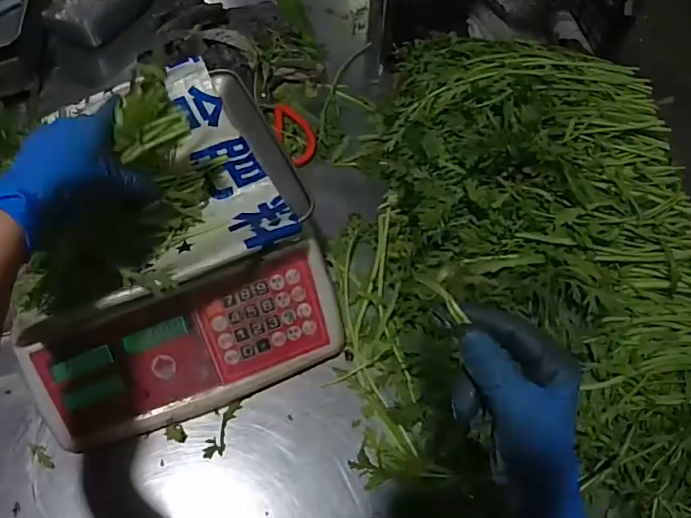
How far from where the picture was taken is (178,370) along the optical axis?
1.578ft

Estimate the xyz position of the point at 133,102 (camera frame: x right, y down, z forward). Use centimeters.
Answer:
(-16.0, -13.1, 38.2)

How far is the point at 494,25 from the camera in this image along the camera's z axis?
793 mm

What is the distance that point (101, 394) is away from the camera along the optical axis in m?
0.463

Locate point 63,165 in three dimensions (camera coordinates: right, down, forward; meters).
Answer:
(-0.185, -0.071, 0.315)

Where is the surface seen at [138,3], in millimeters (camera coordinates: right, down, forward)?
(-313, -447, 758)

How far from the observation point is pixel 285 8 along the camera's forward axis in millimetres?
823

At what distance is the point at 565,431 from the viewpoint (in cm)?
25.7

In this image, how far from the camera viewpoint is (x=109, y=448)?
1.541ft

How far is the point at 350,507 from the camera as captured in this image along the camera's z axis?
47.1cm

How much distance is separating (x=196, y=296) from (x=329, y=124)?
13.06 inches

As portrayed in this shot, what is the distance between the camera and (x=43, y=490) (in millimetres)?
431

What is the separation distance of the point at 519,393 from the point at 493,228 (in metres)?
0.245

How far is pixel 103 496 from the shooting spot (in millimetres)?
452
